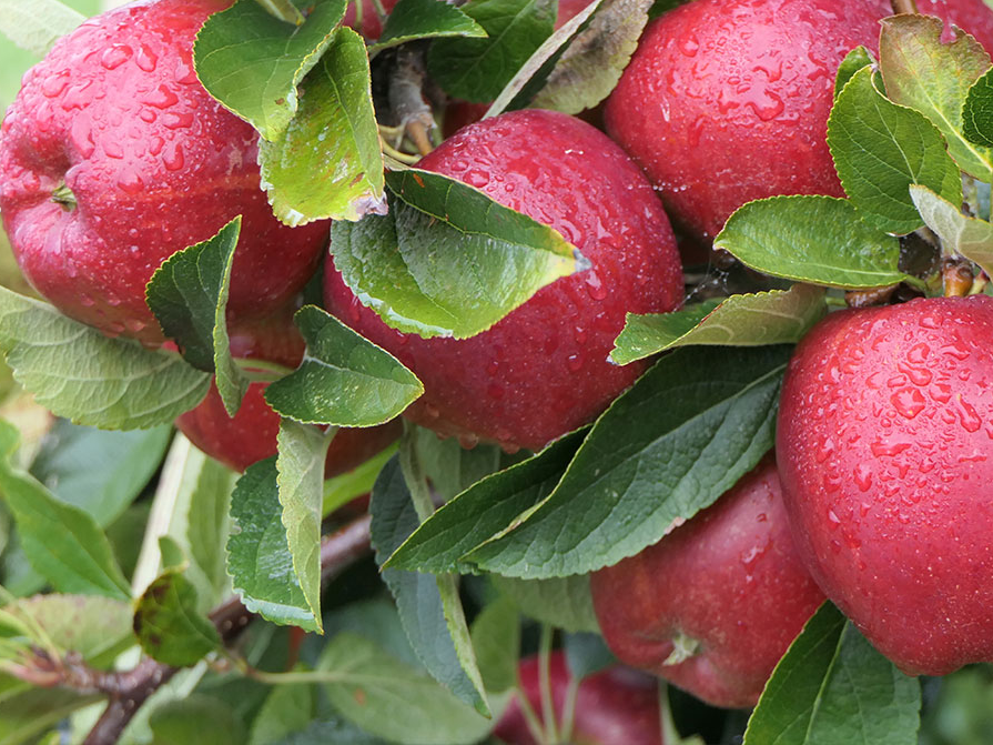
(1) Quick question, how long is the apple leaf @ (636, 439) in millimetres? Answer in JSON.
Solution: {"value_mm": 81}
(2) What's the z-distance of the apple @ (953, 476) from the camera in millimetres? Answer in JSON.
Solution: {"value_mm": 373}
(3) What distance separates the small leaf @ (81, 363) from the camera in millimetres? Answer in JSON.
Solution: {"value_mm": 425}
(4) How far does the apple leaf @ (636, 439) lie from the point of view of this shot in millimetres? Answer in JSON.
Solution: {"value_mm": 413}
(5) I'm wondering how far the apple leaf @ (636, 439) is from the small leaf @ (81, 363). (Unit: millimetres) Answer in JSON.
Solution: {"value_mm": 129}
